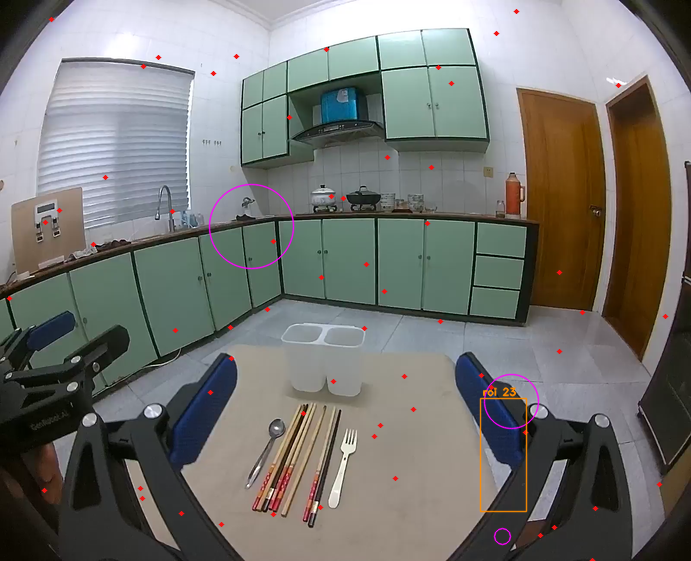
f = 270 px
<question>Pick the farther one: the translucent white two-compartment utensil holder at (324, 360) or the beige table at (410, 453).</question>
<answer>translucent white two-compartment utensil holder</answer>
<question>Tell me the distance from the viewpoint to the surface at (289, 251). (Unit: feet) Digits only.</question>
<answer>7.6</answer>
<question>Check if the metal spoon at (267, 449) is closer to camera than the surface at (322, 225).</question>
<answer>Yes.</answer>
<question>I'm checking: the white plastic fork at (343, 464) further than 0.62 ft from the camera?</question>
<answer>Yes.</answer>
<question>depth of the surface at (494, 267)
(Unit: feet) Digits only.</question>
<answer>5.4</answer>
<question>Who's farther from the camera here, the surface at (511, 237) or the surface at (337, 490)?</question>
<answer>surface at (511, 237)</answer>
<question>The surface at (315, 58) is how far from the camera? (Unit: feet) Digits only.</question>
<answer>5.8</answer>
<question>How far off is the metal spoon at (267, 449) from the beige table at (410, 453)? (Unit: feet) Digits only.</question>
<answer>0.7</answer>
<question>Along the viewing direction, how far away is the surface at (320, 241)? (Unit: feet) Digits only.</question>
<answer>7.1</answer>
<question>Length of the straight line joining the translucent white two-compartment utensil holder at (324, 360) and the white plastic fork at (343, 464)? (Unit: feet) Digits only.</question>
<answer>0.6</answer>
